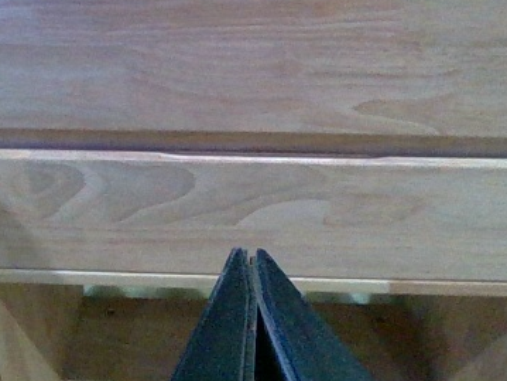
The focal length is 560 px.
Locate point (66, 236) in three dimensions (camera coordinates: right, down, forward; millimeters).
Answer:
(-183, 44, 542)

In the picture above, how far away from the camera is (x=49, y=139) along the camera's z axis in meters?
0.48

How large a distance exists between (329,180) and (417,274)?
0.492ft

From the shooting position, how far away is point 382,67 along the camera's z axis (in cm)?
43.8

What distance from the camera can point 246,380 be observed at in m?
0.07

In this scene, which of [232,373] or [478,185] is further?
[478,185]

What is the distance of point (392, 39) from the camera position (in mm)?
424

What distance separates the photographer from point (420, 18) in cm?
41.5

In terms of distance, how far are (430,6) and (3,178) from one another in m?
0.39

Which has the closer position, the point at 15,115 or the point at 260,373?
the point at 260,373

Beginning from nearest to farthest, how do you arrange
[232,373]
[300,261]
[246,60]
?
[232,373], [246,60], [300,261]

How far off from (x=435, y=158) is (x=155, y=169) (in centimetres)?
24.5

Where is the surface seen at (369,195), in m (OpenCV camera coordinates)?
(0.102, 0.003, 0.517)

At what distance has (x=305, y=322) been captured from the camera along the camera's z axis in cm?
8.1

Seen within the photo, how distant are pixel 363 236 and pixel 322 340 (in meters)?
0.48

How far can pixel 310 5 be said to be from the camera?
404 mm

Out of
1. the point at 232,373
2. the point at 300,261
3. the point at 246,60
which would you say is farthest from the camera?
the point at 300,261

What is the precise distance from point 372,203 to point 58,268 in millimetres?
318

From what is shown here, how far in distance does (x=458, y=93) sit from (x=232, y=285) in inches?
16.29

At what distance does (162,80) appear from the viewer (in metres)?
0.44

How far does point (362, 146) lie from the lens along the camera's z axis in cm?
49.5

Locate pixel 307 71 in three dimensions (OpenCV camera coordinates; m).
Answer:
(0.041, -0.093, 0.438)

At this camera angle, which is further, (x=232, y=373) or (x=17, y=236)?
(x=17, y=236)
